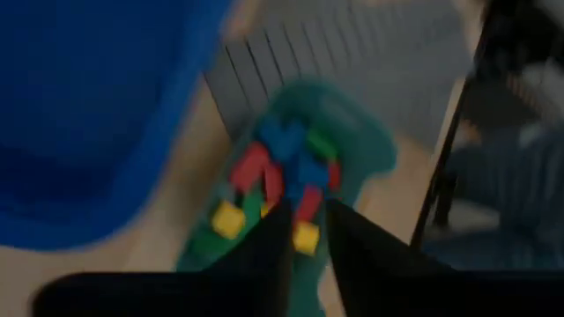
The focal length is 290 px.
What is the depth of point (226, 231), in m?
0.36
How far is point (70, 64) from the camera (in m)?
0.30
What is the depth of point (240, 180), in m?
0.37
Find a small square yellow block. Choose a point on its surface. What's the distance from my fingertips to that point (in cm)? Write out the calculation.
Where the fingertips would meet: at (310, 211), depth ~ 11.0 cm
Small square yellow block: at (227, 220), depth ~ 35.5 cm
Forward = object depth - fingertip depth = 35.5 - 11.0 = 24.5 cm
Right of the fingertips ~ -8.0 cm
Down from the fingertips ~ 5.5 cm
Total distance = sqrt(forward**2 + right**2 + down**2) = sqrt(24.5**2 + (-8.0)**2 + 5.5**2) = 26.4 cm
